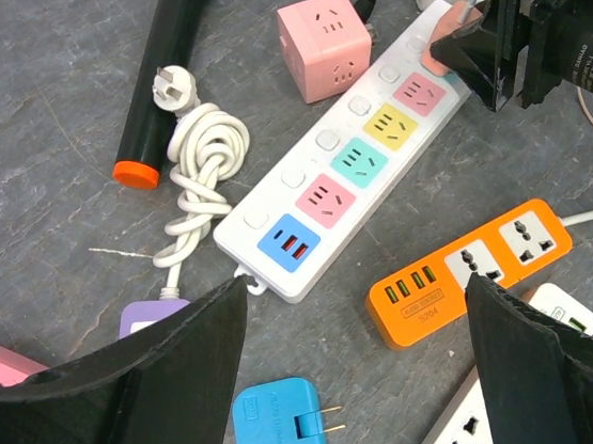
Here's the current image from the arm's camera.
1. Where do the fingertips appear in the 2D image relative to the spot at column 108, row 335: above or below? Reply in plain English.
The fingertips appear above the spot at column 108, row 335 in the 2D image.
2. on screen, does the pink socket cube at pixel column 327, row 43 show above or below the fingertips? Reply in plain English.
The pink socket cube at pixel column 327, row 43 appears above the fingertips in the picture.
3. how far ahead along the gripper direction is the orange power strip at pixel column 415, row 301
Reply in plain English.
Along the tool axis, the orange power strip at pixel column 415, row 301 sits beyond the tool tip by 3.4 inches.
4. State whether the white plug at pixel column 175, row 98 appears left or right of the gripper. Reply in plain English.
In the photo, the white plug at pixel column 175, row 98 is found to the left of the gripper.
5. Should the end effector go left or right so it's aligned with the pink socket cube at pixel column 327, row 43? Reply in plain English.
The side of the gripper that the pink socket cube at pixel column 327, row 43 is on is the left.
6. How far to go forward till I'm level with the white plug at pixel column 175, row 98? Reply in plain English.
The fingertips would come level with the white plug at pixel column 175, row 98 after a forward move of 8.7 inches.
